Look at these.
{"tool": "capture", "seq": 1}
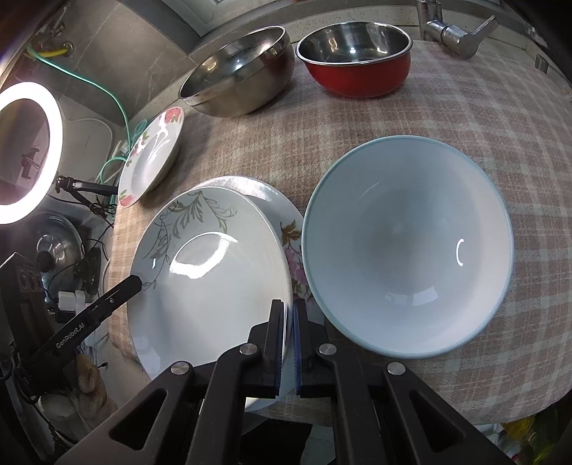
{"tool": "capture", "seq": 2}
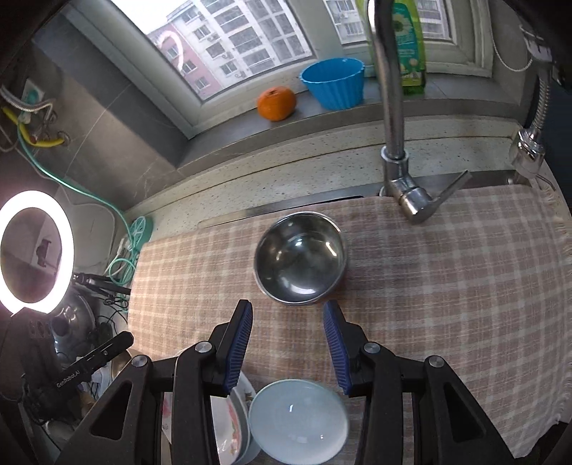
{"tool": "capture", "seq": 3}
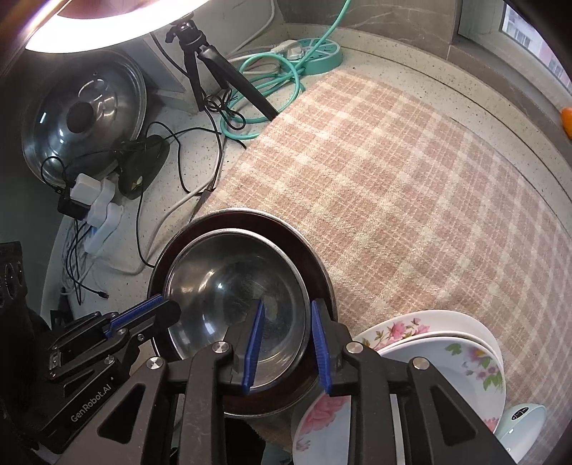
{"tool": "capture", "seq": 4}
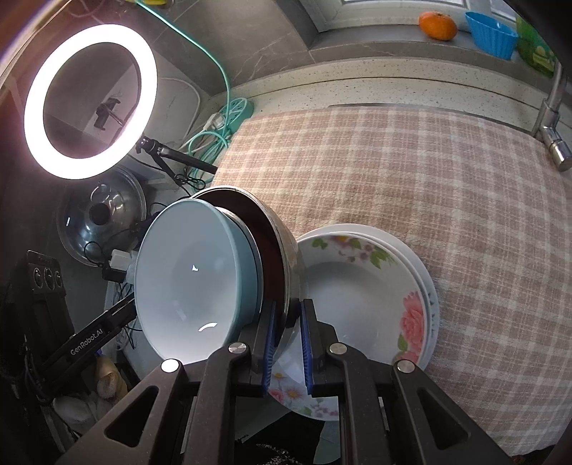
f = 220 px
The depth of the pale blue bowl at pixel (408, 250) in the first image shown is 12 cm.
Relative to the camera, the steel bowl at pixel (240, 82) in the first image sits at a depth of 16 cm.
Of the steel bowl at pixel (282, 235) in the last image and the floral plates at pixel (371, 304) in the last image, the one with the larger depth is the floral plates.
